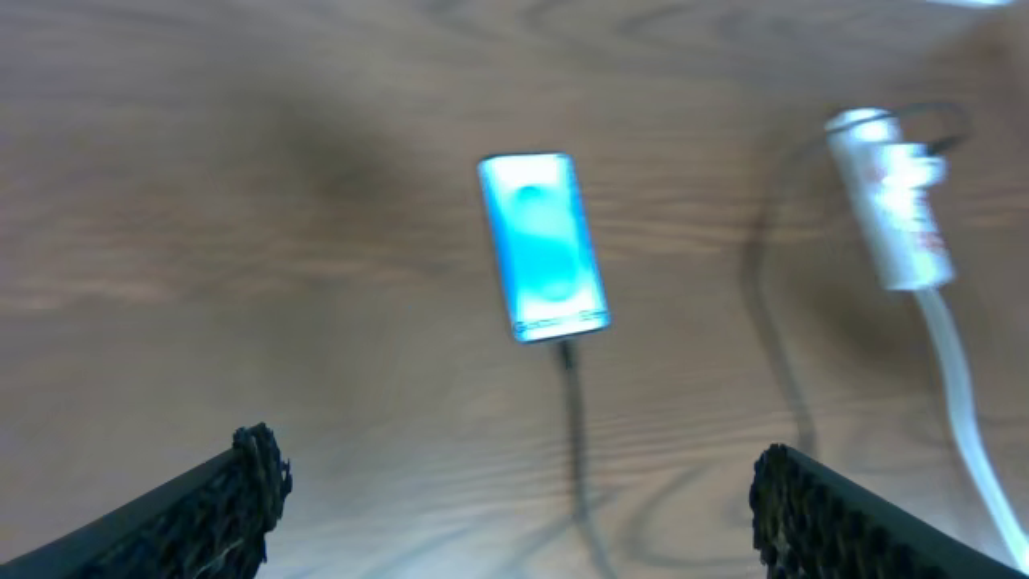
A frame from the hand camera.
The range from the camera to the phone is 42 centimeters.
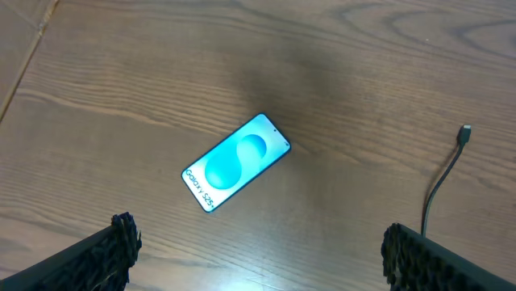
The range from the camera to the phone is 39 centimeters.
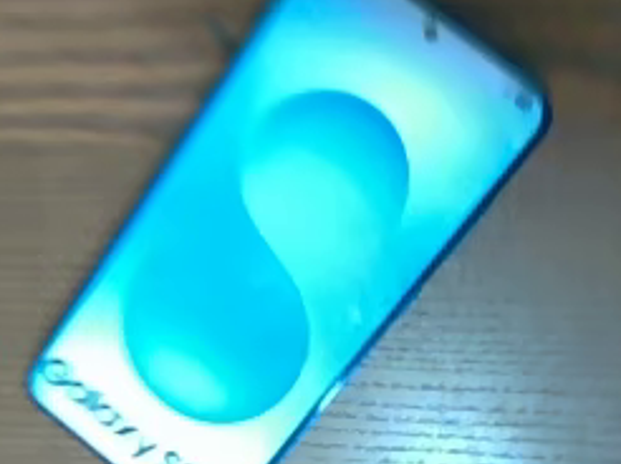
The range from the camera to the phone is 21 centimeters.
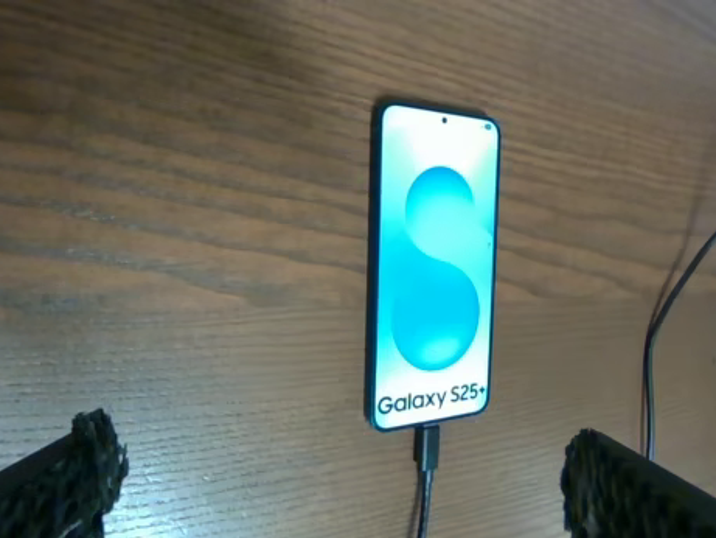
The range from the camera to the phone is 25 centimeters.
